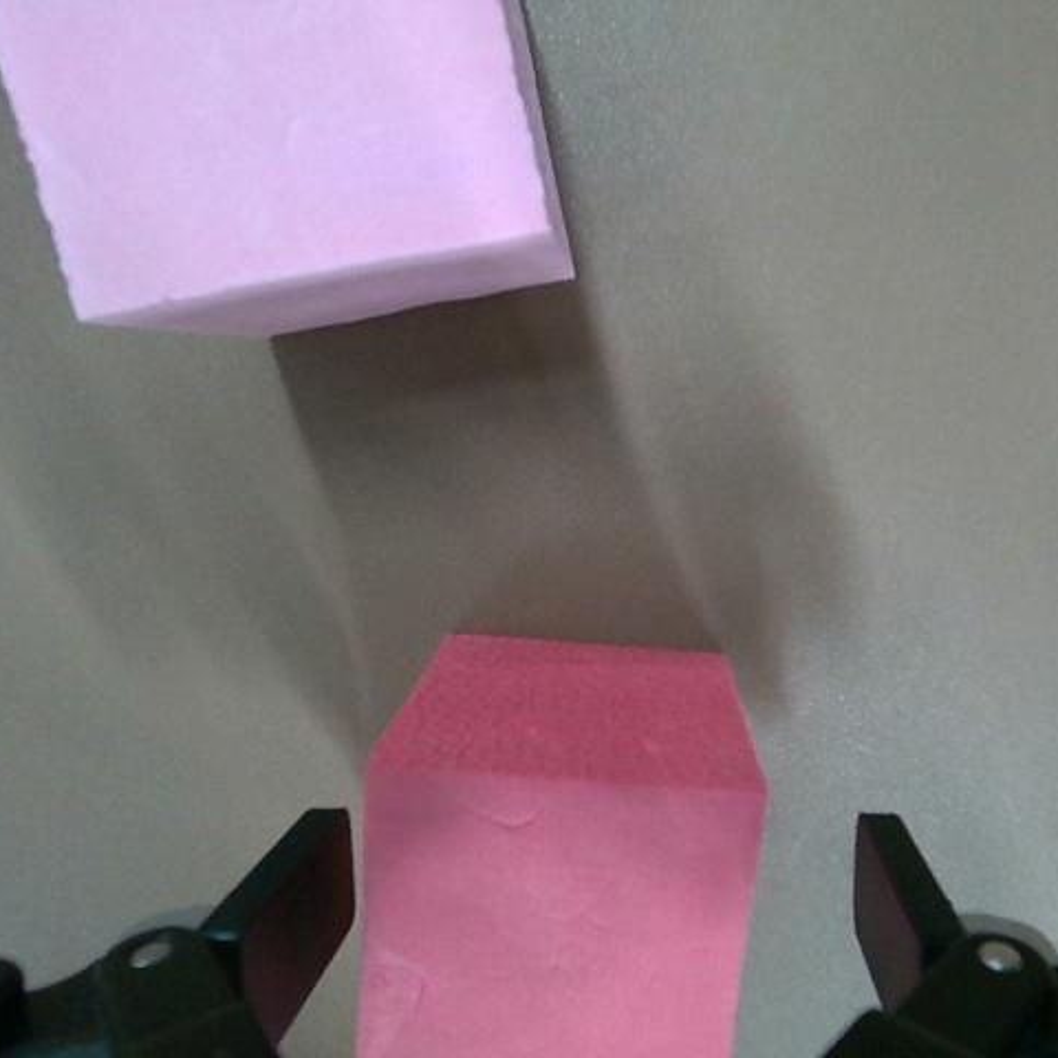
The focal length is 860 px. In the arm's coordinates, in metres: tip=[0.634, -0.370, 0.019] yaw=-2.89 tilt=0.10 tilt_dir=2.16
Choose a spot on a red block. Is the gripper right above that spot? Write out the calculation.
Red block: at (565, 860)
Where the gripper would land: (603, 861)
Offset right in the image ≈ -0.004 m
Offset up in the image ≈ 0.021 m
Image right, in the arm's axes = (cos(yaw), sin(yaw)) = (cos(-2.89), sin(-2.89)) = (-0.969, -0.249)
Image up, in the arm's axes = (-sin(yaw), cos(yaw)) = (0.249, -0.969)
Move = offset right × image right + offset up × image up = -0.004 × (-0.969, -0.249) + 0.021 × (0.249, -0.969) = (0.009, -0.019) m
Target = tip + move = (0.634, -0.370) + (0.009, -0.019) = (0.643, -0.389) m
Distance to move = √(0.009² + (-0.019)²) = 0.021 m
Lined up (within 0.02 m)? 0.021 ≥ 0.02, so no
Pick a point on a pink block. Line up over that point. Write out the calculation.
Pink block: at (276, 142)
Where the gripper would land: (603, 861)
Offset right in the image ≈ -0.035 m
Offset up in the image ≈ 0.122 m
Image right, in the arm's axes = (cos(yaw), sin(yaw)) = (cos(-2.89), sin(-2.89)) = (-0.969, -0.249)
Image up, in the arm's axes = (-sin(yaw), cos(yaw)) = (0.249, -0.969)
Move = offset right × image right + offset up × image up = -0.035 × (-0.969, -0.249) + 0.122 × (0.249, -0.969) = (0.064, -0.110) m
Target = tip + move = (0.634, -0.370) + (0.064, -0.110) = (0.698, -0.480) m
Distance to move = √(0.064² + (-0.110)²) = 0.127 m
Lined up to begin with (within 0.02 m)? 0.127 ≥ 0.02, so no
